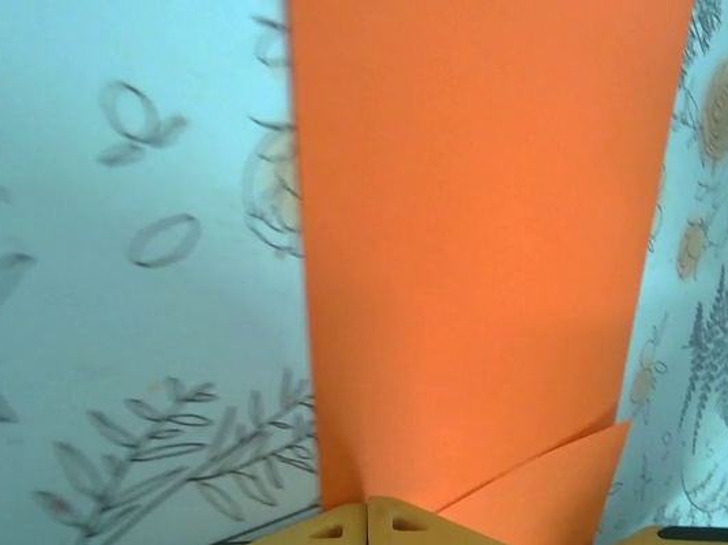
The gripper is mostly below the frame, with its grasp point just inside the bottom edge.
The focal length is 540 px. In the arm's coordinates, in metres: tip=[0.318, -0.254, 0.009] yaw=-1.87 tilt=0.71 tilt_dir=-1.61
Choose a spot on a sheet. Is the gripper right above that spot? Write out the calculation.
Sheet: at (471, 245)
Going straight down, the gripper lands at: (359, 521)
Offset right in the image ≈ 0.026 m
Offset up in the image ≈ 0.046 m
Image right, in the arm's axes = (cos(yaw), sin(yaw)) = (cos(-1.87), sin(-1.87)) = (-0.295, -0.956)
Image up, in the arm's axes = (-sin(yaw), cos(yaw)) = (0.956, -0.295)
Move = offset right * image right + offset up * image up = 0.026 * (-0.295, -0.956) + 0.046 * (0.956, -0.295) = (0.036, -0.038) m
Target = tip + move = (0.318, -0.254) + (0.036, -0.038) = (0.354, -0.292) m
Distance to move = sqrt(0.036^2 + (-0.038)^2) = 0.052 m
Lined up (within 0.02 m)? 0.052 >= 0.02, so no
